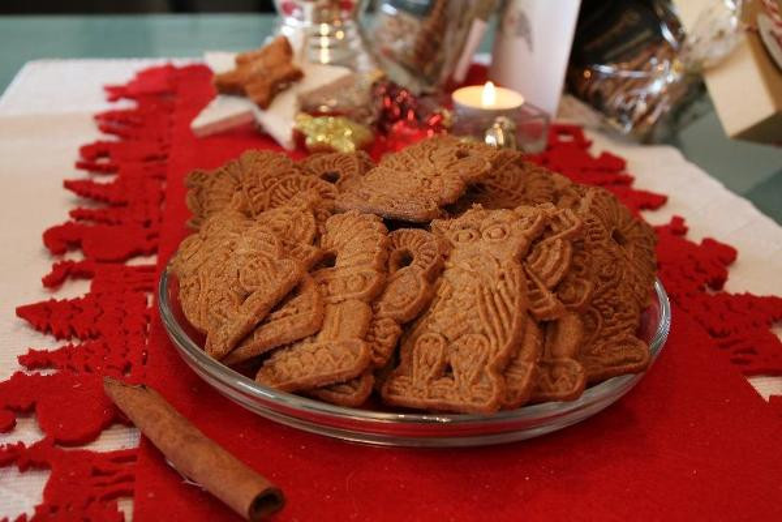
larger item between the stack of cookies and the glass candle holder: the stack of cookies
the speculaas cookie near <471, 315> longest dimension: 7 centimetres
lens-to-glass candle holder distance: 70 centimetres
